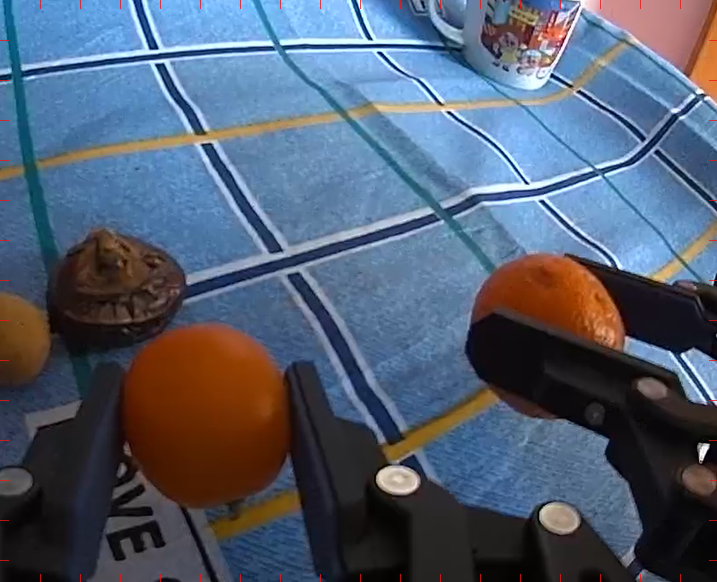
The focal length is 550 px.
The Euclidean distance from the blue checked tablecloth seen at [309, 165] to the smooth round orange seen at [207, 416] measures 15.9 cm.
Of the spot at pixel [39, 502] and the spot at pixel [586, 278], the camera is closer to the spot at pixel [39, 502].
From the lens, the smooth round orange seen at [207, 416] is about 10.0 cm away.
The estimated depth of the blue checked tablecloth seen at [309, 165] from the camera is 23.7 cm.
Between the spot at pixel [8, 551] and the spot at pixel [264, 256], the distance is 14.4 cm.
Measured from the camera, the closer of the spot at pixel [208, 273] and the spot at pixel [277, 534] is the spot at pixel [277, 534].
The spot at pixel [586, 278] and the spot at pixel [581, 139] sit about 25.5 cm from each other.
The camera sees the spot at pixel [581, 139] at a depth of 35.5 cm.
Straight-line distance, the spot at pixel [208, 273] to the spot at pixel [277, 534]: 9.1 cm.
